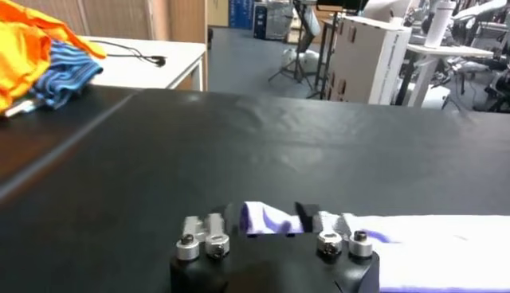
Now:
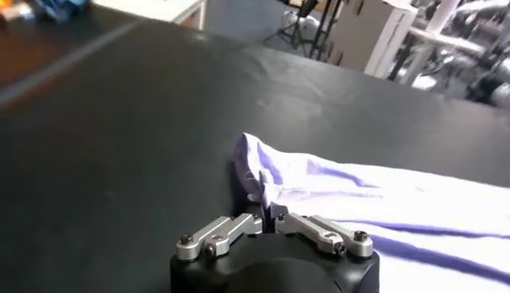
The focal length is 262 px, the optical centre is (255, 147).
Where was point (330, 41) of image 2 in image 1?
[331, 71]
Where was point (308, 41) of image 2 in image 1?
[311, 73]
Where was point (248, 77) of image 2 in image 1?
[242, 131]
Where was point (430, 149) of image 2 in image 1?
[455, 178]
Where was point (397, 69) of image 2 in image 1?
[405, 85]
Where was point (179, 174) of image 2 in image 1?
[166, 263]
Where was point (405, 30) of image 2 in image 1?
[402, 50]
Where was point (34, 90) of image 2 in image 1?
[23, 187]
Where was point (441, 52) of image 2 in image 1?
[447, 61]
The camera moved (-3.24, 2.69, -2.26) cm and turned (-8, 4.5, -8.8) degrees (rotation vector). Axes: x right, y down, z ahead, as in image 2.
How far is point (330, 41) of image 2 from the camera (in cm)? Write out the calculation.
In image 1: (331, 71)
Lens distortion: small
Without the rotation = (331, 71) rotated by (8, -4.5, 8.8) degrees = (326, 43)
Disparity in x = 326 - 330 = -4 px, too small to triangulate
Depth ≈ 183.7 cm
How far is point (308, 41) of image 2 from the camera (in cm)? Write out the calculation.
In image 1: (311, 73)
Lens distortion: small
Without the rotation = (311, 73) rotated by (8, -4.5, 8.8) degrees = (306, 42)
Disparity in x = 306 - 308 = -2 px, too small to triangulate
Depth ≈ 342.8 cm
